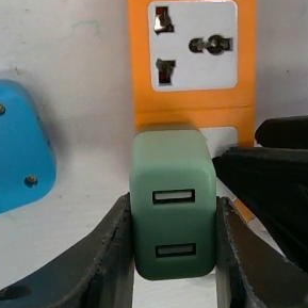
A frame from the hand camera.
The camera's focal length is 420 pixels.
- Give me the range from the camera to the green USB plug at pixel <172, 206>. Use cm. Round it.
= 12
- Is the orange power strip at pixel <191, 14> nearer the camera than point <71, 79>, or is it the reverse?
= orange power strip at pixel <191, 14>
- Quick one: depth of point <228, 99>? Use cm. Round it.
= 16
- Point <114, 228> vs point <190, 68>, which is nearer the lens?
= point <114, 228>
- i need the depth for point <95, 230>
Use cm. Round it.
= 11
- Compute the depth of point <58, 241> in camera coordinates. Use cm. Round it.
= 23
